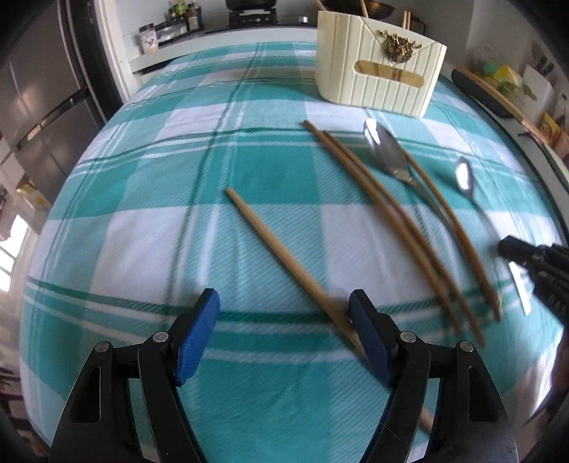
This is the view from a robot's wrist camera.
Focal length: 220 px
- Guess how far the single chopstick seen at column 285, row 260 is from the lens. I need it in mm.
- 134 millimetres
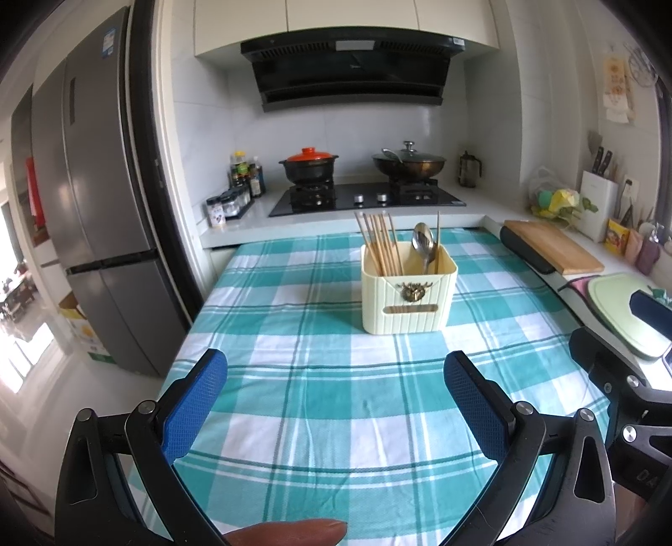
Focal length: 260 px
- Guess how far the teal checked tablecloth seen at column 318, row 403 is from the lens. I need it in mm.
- 353 millimetres
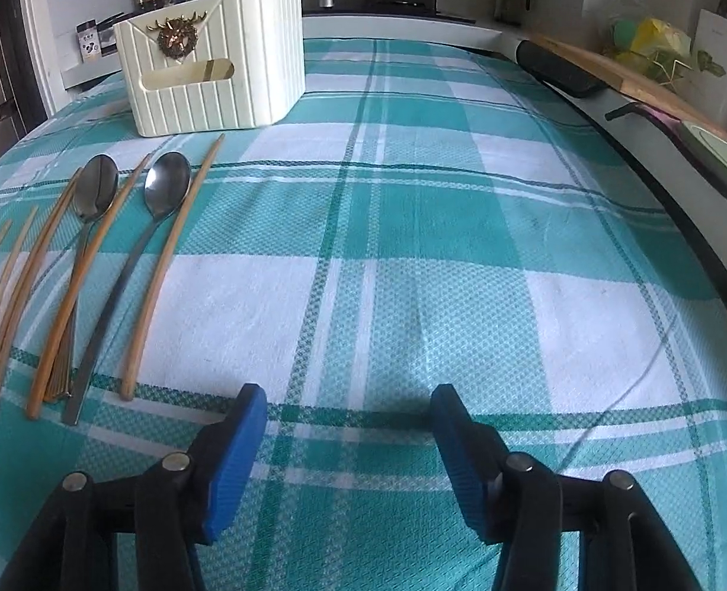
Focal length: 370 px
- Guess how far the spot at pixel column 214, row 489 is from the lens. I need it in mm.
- 64 millimetres
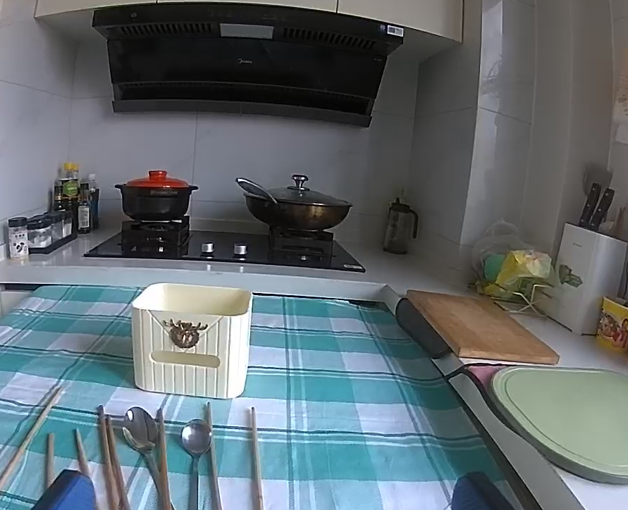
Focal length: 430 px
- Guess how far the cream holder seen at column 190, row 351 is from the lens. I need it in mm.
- 555 millimetres
